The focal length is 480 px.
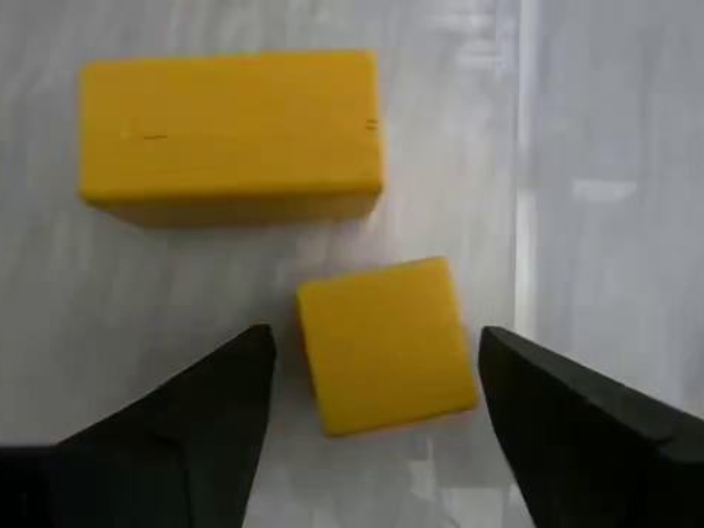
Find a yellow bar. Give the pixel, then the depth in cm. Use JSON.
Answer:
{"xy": [229, 126], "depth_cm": 8.9}

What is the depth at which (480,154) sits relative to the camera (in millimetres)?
126

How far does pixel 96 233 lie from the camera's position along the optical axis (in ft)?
0.393

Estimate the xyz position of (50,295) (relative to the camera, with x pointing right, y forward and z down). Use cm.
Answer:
(-7.7, 11.8, 0.8)

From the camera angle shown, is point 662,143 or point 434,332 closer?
point 434,332

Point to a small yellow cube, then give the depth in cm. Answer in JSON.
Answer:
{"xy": [385, 343], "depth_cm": 8.3}

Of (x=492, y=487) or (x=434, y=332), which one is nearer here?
(x=434, y=332)

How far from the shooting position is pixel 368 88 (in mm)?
91

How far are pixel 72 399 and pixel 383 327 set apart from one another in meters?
0.086

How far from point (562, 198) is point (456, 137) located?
0.104 ft

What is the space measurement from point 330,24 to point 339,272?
0.067 m

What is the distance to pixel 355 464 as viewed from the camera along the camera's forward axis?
118 millimetres

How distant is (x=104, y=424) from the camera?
62 millimetres

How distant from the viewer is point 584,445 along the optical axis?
0.227 feet

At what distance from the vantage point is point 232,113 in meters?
0.089

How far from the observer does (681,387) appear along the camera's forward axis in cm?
12.3

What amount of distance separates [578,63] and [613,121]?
18mm

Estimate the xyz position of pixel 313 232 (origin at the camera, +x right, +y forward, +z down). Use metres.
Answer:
(-0.010, 0.122, -0.008)
